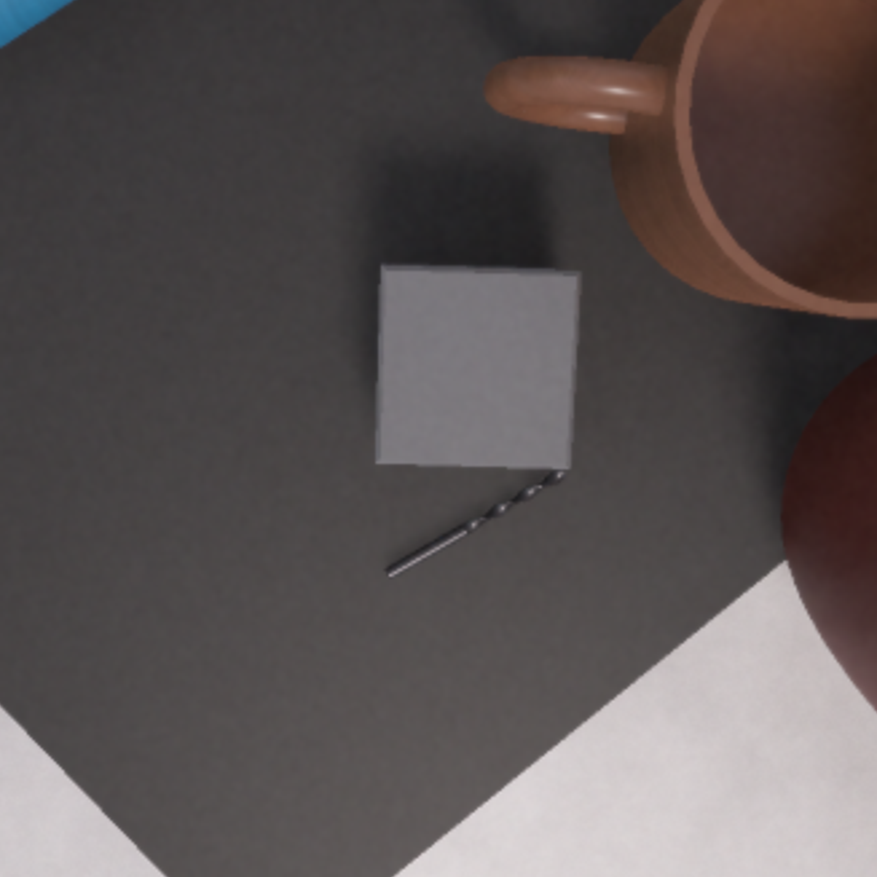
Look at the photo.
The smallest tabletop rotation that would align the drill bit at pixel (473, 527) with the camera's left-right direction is 30°.
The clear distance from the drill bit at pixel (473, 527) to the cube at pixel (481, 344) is 0.7 cm.
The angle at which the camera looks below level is 82°.
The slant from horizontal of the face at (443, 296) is 0°.
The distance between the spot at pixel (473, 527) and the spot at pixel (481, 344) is 6.9 cm.
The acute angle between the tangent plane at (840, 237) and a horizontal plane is 0°.
